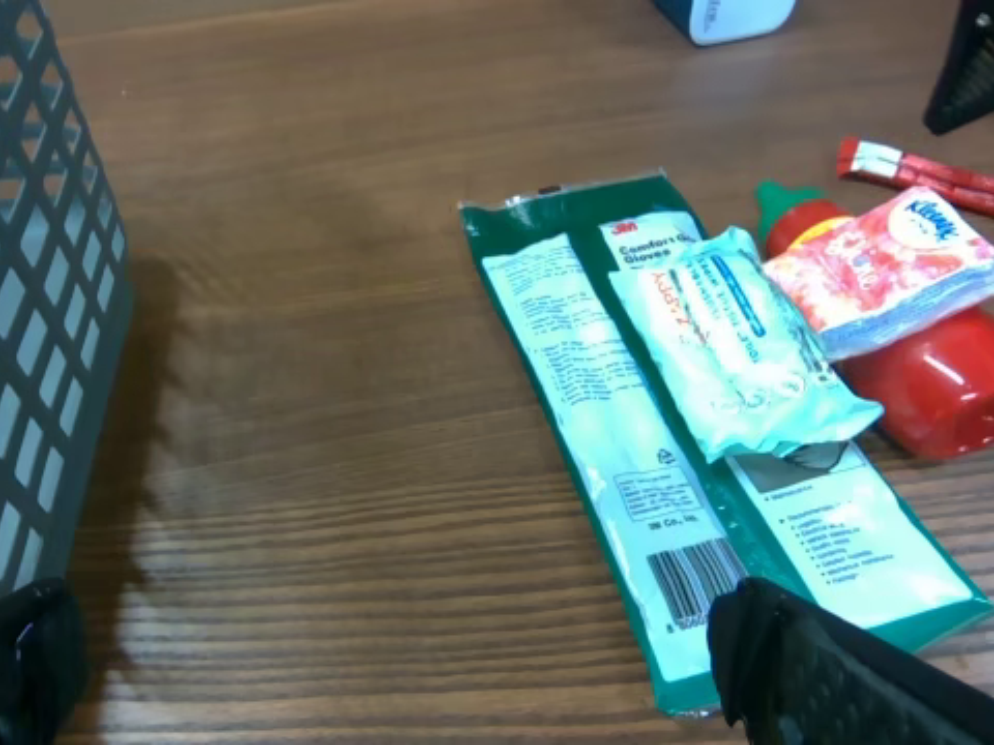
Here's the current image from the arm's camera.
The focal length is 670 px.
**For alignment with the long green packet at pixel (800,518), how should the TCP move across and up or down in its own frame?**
16.7cm to the right, then 10.7cm down

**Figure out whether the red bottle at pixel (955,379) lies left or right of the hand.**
right

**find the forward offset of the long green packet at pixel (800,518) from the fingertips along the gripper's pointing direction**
around 15.7cm

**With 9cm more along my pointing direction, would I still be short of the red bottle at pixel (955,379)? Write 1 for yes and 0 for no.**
1

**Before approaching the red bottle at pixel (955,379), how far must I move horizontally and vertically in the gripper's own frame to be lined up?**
22.5cm to the right, then 5.0cm down

